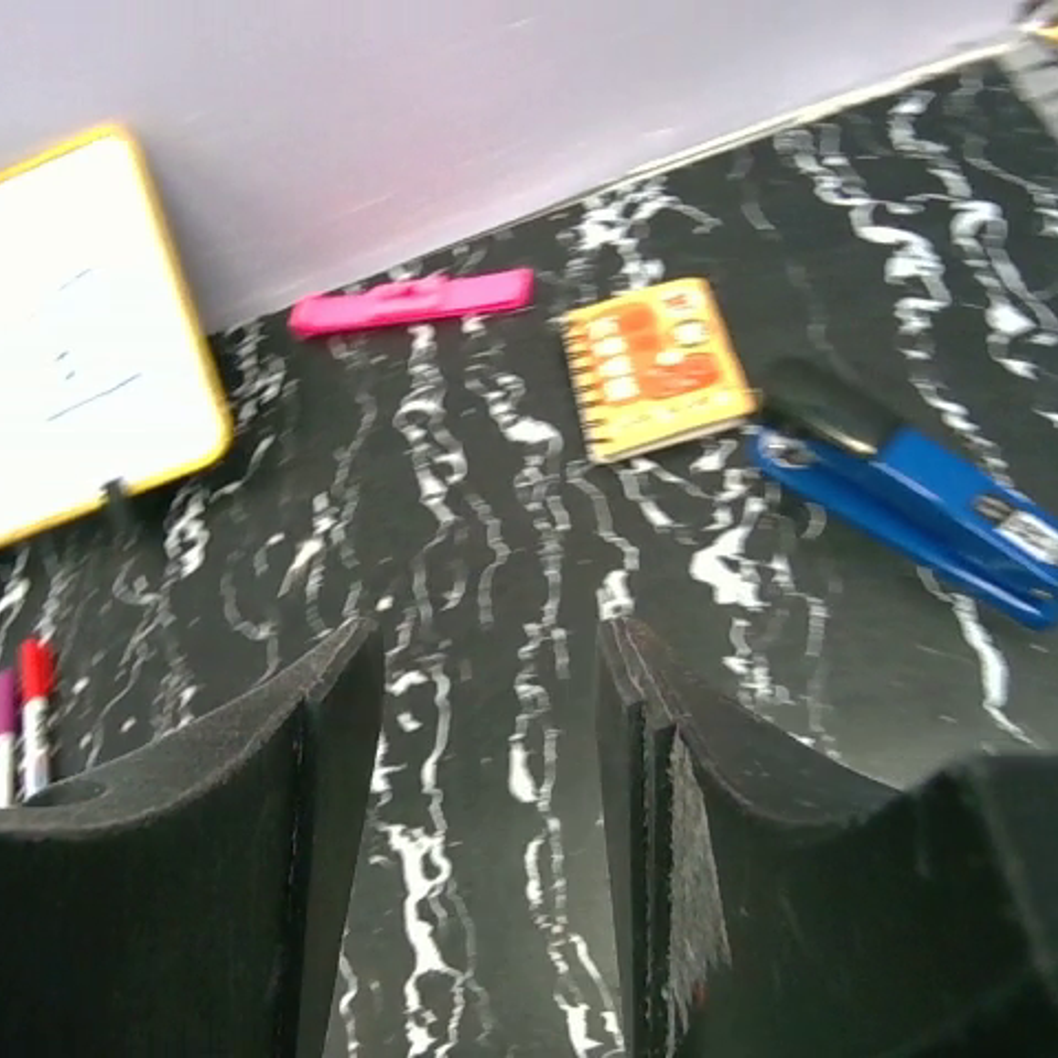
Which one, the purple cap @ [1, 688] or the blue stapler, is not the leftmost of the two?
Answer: The blue stapler.
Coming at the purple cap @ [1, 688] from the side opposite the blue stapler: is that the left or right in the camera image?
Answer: Left.
